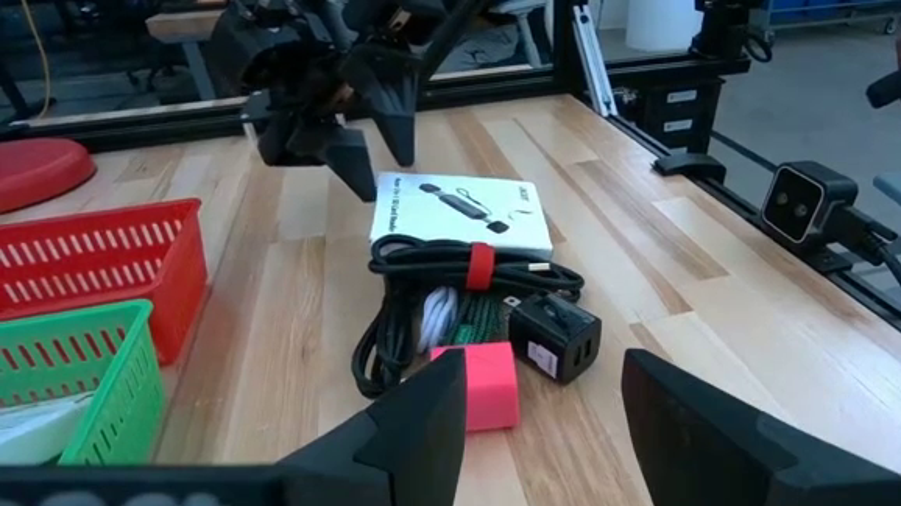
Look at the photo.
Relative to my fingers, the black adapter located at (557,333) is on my right.
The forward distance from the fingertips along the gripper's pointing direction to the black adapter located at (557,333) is 13.0 centimetres.
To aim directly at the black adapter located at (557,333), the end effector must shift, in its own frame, down.
